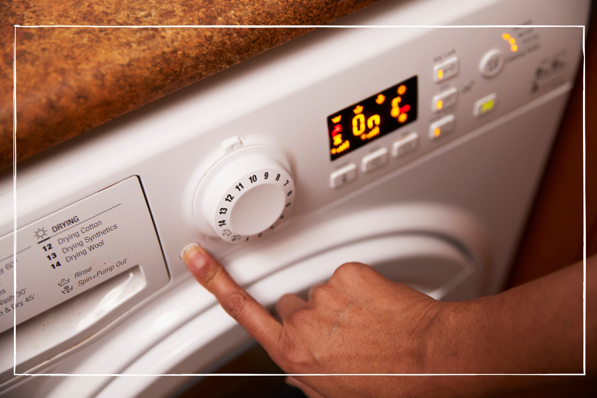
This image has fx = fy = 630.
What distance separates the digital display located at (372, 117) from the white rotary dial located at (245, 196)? Roughly 100 millimetres.
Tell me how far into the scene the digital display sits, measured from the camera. The digital display sits about 408 millimetres away.
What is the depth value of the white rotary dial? 378 millimetres, roughly.
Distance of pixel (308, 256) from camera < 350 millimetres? No
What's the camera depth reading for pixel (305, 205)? Maybe 431 millimetres.
